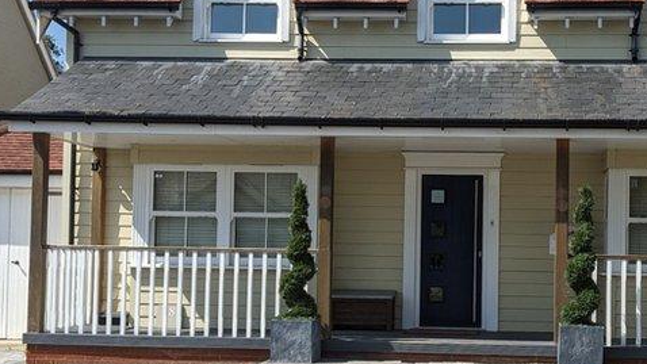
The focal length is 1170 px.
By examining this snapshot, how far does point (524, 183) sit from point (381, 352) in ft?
11.6

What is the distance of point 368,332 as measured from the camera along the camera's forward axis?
16521 mm

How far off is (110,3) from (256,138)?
3102 millimetres

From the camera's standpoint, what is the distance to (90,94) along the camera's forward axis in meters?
16.1

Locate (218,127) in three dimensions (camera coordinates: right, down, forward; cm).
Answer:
(-132, -69, 1500)

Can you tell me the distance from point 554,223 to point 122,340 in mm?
5967

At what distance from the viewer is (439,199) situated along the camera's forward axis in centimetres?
1713

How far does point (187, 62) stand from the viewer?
1743cm

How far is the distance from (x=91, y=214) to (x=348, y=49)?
4490 mm

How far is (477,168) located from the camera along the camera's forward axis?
55.4ft

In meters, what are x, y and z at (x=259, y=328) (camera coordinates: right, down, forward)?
(-0.88, 2.03, 16.67)

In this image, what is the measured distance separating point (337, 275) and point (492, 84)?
147 inches

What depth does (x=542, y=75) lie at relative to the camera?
16153mm

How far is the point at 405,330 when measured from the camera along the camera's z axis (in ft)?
55.1

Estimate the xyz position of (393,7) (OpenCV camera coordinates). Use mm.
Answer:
(993, -2497, 16648)

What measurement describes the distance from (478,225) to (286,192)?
285 centimetres

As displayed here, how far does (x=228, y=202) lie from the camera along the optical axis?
17.3m

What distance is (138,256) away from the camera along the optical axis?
1605 centimetres
